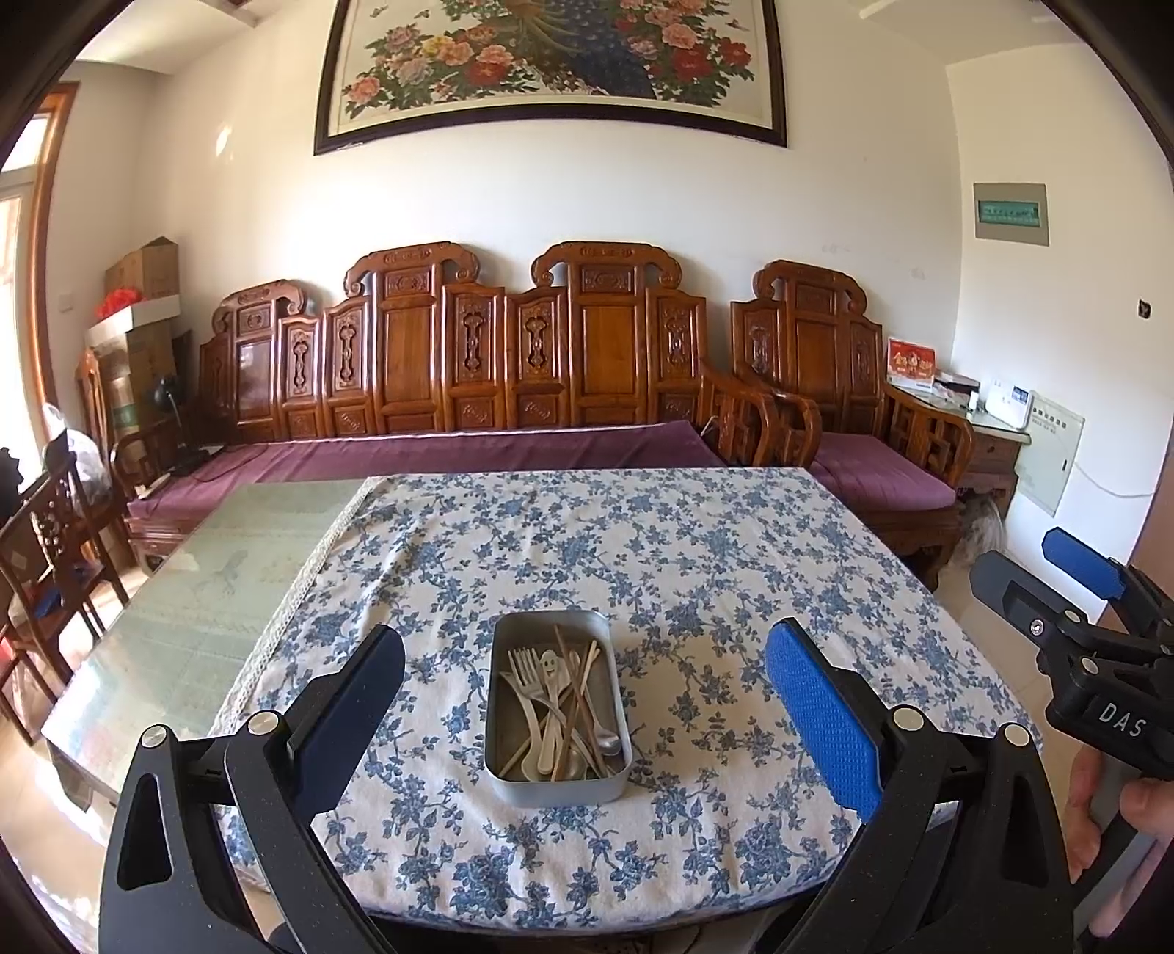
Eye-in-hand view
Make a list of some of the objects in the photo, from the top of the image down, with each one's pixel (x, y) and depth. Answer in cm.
carved wooden sofa: [806, 337]; 150.3 cm
carved wooden sofa: [423, 364]; 147.1 cm
purple seat cushion: [676, 444]; 139.2 cm
purple seat cushion: [863, 472]; 118.5 cm
plastic spoon: [555, 679]; 43.8 cm
gray metal tray: [505, 727]; 40.5 cm
blue floral tablecloth: [723, 808]; 31.9 cm

